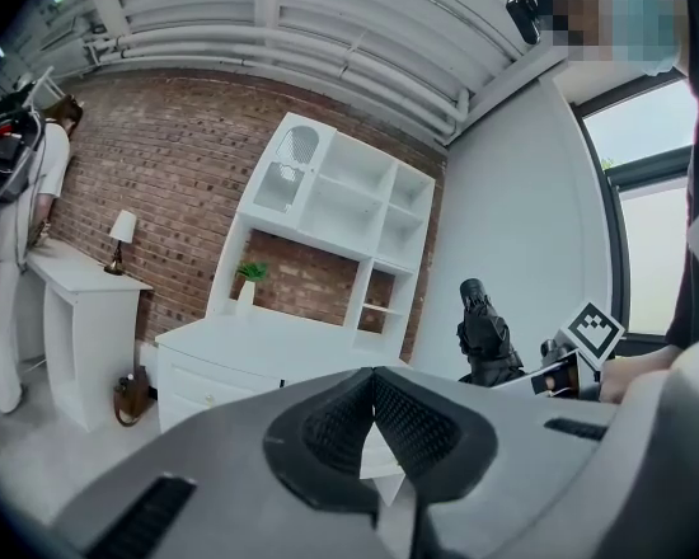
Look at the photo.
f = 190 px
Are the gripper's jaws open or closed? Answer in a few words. Closed or nearly closed.
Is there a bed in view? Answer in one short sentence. No, there is no bed in view.
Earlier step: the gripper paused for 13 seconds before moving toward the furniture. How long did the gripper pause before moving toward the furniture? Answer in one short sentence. It paused for 13 seconds.
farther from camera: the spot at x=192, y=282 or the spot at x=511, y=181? the spot at x=192, y=282
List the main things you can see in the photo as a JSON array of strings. ["white hutch with shelves", "white desk", "table lamp", "green plant in a white vase", "brown bag", "brick wall", "window", "ceiling pipes", "people", "square black-and-white marker", "black object", "gripper"]
